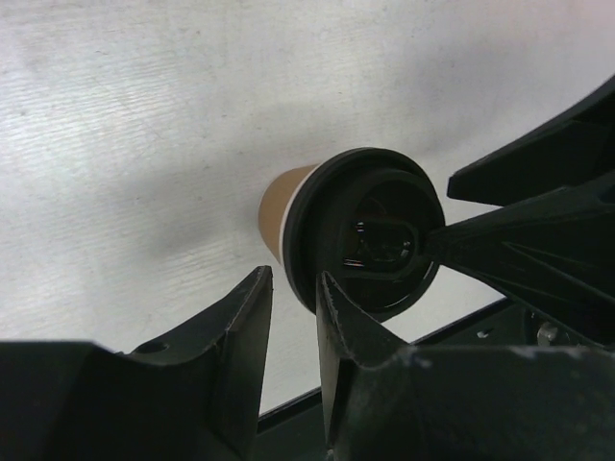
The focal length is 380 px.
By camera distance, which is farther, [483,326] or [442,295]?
[483,326]

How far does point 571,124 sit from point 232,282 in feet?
0.70

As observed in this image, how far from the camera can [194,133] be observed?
0.771ft

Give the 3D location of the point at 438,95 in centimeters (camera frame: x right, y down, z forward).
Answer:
(10.5, -11.0, 29.7)

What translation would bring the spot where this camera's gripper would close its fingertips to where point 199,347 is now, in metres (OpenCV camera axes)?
(-0.016, 0.005, -0.075)

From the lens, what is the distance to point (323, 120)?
0.27 metres

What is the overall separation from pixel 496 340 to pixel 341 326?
360mm

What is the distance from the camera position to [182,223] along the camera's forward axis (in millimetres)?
242

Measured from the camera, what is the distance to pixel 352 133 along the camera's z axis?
0.903ft

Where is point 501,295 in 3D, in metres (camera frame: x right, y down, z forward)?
(0.193, 0.060, 0.370)

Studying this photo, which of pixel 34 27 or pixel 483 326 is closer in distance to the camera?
pixel 34 27

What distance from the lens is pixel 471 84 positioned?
307 millimetres

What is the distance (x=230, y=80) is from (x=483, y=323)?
0.32 metres

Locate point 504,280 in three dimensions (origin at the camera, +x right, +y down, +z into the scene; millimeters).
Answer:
(87, 20, 164)

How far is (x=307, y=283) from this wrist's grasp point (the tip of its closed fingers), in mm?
19

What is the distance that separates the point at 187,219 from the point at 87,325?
0.294ft

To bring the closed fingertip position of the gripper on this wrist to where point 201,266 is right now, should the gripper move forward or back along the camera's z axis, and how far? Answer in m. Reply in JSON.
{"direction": "forward", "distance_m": 0.103}

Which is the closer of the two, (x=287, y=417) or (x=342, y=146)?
(x=342, y=146)

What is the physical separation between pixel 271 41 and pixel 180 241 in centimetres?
14.2

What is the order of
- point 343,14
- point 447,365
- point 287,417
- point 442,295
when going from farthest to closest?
point 442,295 > point 287,417 > point 343,14 > point 447,365

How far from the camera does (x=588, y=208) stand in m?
0.13

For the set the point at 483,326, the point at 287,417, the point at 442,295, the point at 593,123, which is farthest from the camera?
the point at 483,326

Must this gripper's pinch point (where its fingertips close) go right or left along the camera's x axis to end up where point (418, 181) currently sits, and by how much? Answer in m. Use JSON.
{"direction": "right", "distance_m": 0.056}

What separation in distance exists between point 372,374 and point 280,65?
242 mm

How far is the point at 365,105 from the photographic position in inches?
10.82

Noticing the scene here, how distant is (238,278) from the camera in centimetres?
26.4

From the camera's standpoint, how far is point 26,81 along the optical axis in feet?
0.65
